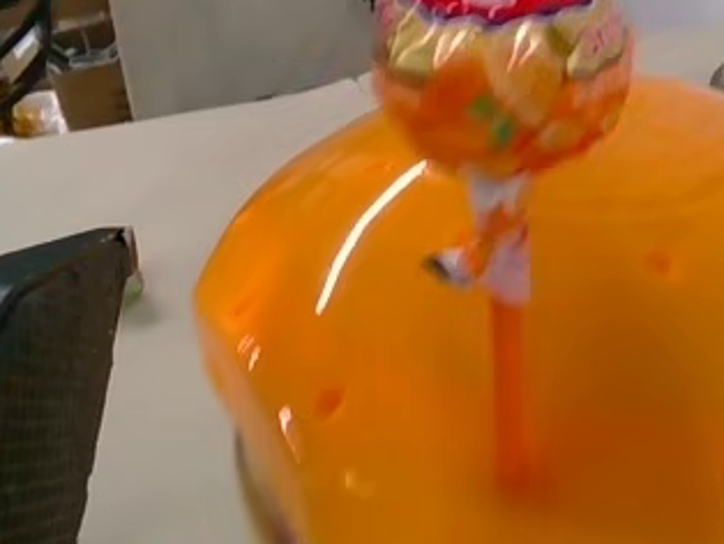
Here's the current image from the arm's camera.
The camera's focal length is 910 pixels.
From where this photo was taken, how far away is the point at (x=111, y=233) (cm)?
around 10.1 cm
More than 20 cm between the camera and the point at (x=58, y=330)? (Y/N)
N
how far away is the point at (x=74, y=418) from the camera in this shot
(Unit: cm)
around 8.7 cm
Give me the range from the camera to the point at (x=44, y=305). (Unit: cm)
around 8.1 cm
